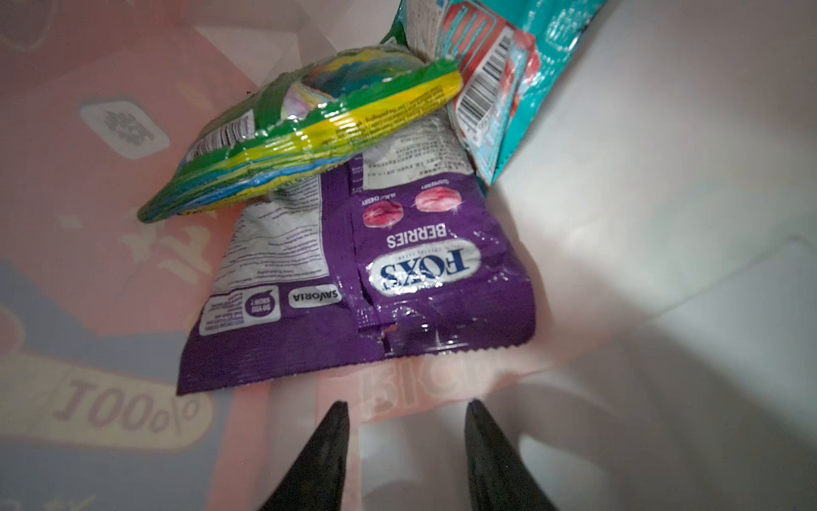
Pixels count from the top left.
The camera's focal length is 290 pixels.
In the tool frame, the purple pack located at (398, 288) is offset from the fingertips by 0.2 cm left, 2.0 cm up and 4.1 cm forward.
